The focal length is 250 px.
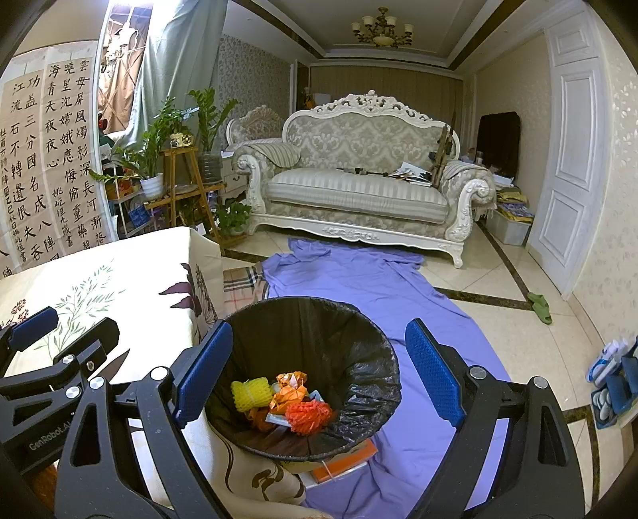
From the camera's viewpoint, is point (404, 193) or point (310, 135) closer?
point (404, 193)

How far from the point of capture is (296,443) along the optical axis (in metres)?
0.222

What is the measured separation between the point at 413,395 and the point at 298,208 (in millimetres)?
1377

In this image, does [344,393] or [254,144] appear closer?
[344,393]

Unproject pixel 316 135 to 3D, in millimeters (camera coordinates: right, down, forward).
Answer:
(-31, -1100, 2037)

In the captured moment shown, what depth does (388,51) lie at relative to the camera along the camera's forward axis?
3.554 m

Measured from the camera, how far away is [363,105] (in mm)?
1965

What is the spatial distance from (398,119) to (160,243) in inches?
85.63

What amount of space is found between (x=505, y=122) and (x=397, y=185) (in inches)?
93.90

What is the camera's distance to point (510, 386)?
61 millimetres

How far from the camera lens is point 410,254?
1.629 m

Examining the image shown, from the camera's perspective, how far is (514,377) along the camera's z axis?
734 millimetres

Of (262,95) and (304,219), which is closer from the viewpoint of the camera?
(304,219)

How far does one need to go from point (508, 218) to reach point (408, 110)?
1.405 metres

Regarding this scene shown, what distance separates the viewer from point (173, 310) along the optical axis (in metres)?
0.265

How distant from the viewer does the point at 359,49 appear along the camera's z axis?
3697 millimetres

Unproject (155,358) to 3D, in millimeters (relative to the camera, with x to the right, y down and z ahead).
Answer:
(-173, 106, 200)

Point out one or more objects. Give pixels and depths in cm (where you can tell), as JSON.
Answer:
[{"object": "yellow foam net", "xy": [247, 393]}, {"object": "white sofa", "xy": [359, 188], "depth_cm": 152.6}, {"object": "orange book", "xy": [347, 463]}, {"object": "white door", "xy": [574, 160]}, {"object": "red-orange foam net", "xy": [311, 415]}, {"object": "black bag", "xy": [359, 351], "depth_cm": 35.8}]
